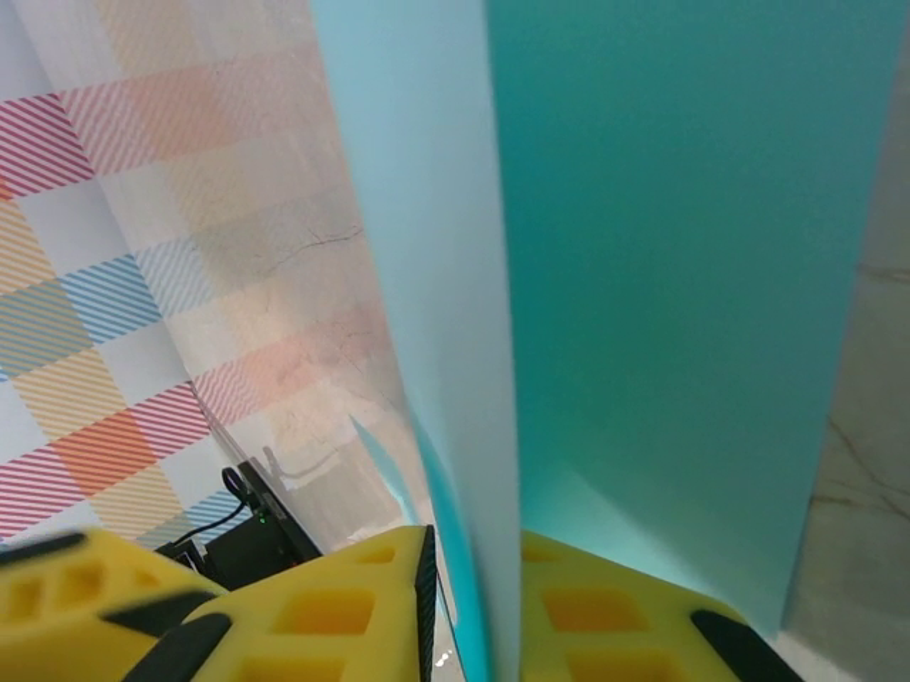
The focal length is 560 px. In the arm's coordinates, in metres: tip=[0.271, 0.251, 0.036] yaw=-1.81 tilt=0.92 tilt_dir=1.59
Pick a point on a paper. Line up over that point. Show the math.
Paper: at (668, 256)
Where the gripper would land: (563, 475)
Error right in the picture ≈ 0.010 m
Error up in the picture ≈ 0.051 m
Picture right, in the arm's axes = (cos(yaw), sin(yaw)) = (cos(-1.81), sin(-1.81)) = (-0.237, -0.972)
Picture up, in the arm's axes = (-sin(yaw), cos(yaw)) = (0.972, -0.237)
Move = error right · picture right + error up · picture up = 0.010 · (-0.237, -0.972) + 0.051 · (0.972, -0.237) = (0.047, -0.022) m
Goal = tip + move = (0.271, 0.251) + (0.047, -0.022) = (0.318, 0.229) m
Distance to move = √(0.047² + (-0.022)²) = 0.052 m
Lined up before moving (within 0.02 m)? 0.052 ≥ 0.02, so no
